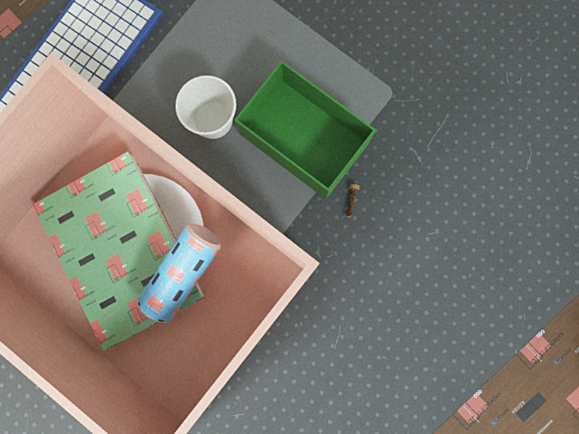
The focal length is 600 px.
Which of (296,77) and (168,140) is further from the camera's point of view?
(168,140)

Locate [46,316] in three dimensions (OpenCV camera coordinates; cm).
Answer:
(-34.6, 14.2, 85.2)

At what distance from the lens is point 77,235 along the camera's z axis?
0.855 m

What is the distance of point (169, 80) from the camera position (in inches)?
36.51

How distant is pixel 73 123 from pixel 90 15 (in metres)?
0.195

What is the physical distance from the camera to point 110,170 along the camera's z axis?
2.810 ft

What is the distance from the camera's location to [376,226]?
2.953ft

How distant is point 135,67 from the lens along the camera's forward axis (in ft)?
3.052

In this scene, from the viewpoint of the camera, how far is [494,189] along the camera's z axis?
0.905 m

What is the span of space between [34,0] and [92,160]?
1.305 m

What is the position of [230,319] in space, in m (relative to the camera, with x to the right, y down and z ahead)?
(-0.086, 0.151, 0.883)

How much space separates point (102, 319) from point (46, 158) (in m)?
0.241

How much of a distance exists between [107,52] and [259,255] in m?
0.390

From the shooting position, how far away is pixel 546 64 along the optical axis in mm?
925

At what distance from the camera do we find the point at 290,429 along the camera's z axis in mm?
868

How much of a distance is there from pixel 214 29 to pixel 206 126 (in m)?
0.155

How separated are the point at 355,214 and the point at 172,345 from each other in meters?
0.331

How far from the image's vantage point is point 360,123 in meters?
0.847

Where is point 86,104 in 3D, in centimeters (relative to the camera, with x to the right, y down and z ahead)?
(-28.4, -15.7, 83.9)
